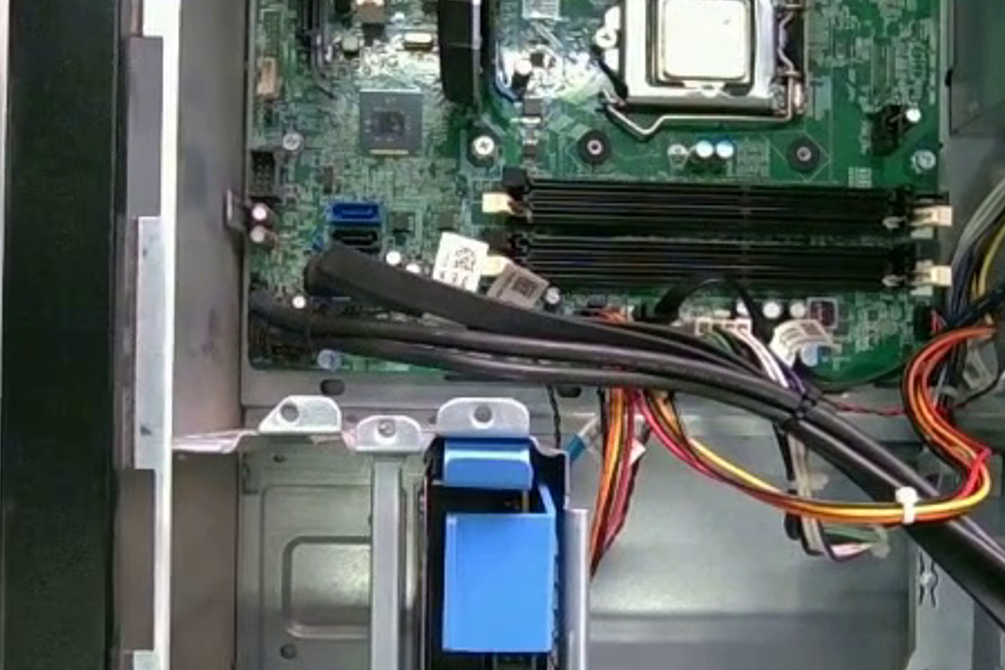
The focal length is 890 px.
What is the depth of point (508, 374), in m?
0.24
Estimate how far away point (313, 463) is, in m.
0.32
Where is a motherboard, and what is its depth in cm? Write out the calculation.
Location: (561, 85)
Edges: (249, 119), (941, 119)
Size in pixels = 941 - 249 = 692 px
True size ≈ 24.9 cm
Depth = focal length × true size / size in pixels = 890 × 24.9 / 692 = 32.0 cm
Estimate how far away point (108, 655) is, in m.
0.15
